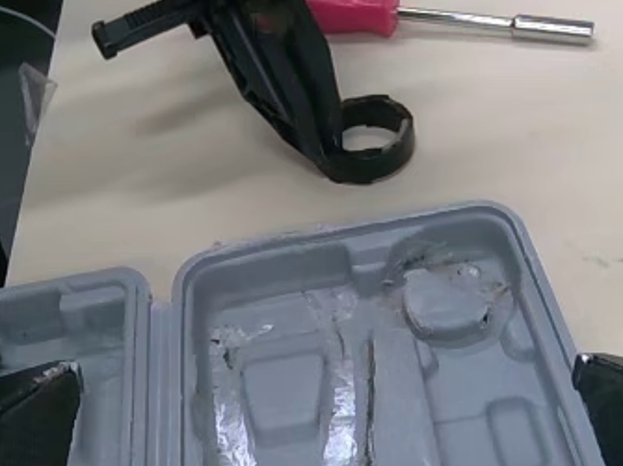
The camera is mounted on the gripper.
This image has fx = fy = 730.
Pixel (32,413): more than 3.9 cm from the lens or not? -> Yes.
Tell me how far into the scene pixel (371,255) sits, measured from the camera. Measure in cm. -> About 25.3 cm.
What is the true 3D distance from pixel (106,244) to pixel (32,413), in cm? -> About 25.2 cm.
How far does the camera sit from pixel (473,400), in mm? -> About 219 mm.
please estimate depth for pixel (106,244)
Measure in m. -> About 0.325 m.
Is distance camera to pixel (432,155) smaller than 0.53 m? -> Yes.
